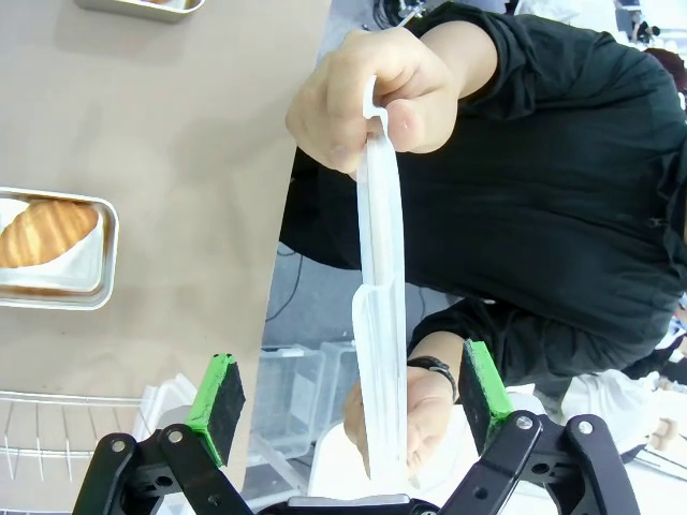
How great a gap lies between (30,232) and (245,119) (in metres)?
0.329

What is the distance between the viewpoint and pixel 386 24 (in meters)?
1.764

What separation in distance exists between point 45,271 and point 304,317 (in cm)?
139.3

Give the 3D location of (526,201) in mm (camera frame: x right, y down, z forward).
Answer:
(224, -80, 439)

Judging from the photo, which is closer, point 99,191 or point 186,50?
point 99,191

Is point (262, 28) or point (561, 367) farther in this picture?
point (262, 28)

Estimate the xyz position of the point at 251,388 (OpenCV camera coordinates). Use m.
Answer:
(-0.149, 0.199, 0.606)

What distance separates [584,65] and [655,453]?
3134 mm

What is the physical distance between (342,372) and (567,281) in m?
1.553

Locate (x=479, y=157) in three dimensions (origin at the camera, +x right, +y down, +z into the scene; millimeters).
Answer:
(172, -139, 464)

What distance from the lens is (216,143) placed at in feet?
1.656

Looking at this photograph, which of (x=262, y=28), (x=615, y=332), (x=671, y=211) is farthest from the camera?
(x=262, y=28)

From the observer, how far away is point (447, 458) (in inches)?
41.68

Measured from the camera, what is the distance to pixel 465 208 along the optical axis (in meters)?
0.487

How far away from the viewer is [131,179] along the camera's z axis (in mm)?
440

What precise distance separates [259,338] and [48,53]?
1.701 ft

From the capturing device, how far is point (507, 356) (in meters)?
0.481

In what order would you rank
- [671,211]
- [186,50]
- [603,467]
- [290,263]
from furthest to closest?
[290,263] → [186,50] → [671,211] → [603,467]

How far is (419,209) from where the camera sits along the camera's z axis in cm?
53.3

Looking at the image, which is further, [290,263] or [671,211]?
[290,263]

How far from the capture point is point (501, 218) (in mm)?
459

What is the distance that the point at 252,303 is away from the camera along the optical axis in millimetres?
583

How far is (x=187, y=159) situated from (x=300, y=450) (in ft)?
5.437
